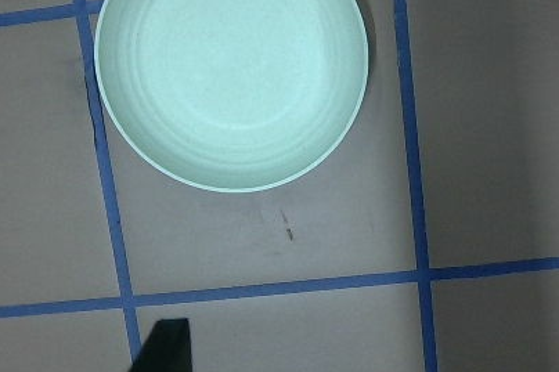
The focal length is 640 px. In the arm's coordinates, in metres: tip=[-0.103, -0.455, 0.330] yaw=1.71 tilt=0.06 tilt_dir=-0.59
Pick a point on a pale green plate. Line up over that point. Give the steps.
Pale green plate: at (233, 58)
Spot straight below the gripper: (366, 111)
Gap right in the image ≈ -0.101 m
Gap up in the image ≈ 0.041 m
Image right, in the arm's axes = (cos(yaw), sin(yaw)) = (cos(1.71), sin(1.71)) = (-0.139, 0.990)
Image up, in the arm's axes = (-sin(yaw), cos(yaw)) = (-0.990, -0.139)
Move = gap right × image right + gap up × image up = -0.101 × (-0.139, 0.990) + 0.041 × (-0.990, -0.139) = (-0.027, -0.106) m
Goal = tip + move = (-0.103, -0.455) + (-0.027, -0.106) = (-0.130, -0.561) m
Length of the move = √((-0.027)² + (-0.106)²) = 0.109 m
Lined up before moving (within 0.02 m)? 0.109 ≥ 0.02, so no
